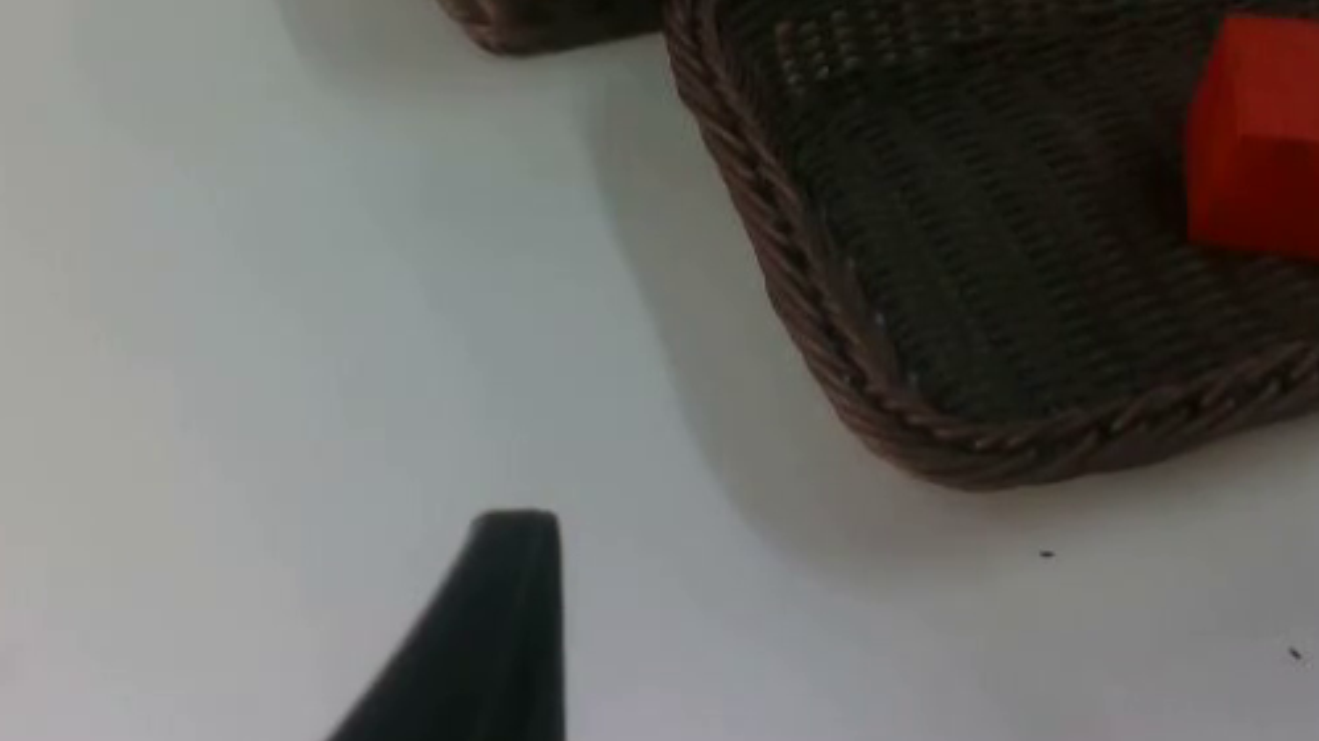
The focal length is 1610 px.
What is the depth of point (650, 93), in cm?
53.9
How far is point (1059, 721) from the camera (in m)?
0.41
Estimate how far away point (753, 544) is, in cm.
43.4
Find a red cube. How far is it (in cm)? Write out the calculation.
Pixel: (1301, 117)
Edge pixels: (1293, 257), (1318, 24)
Size in the image = √((1318 − 1293)² + (257 − 24)²) = 234 px
Physical size ≈ 6.8 cm
Depth = focal length × physical size / size in the image = 1610 × 6.8 / 234 = 46.8 cm
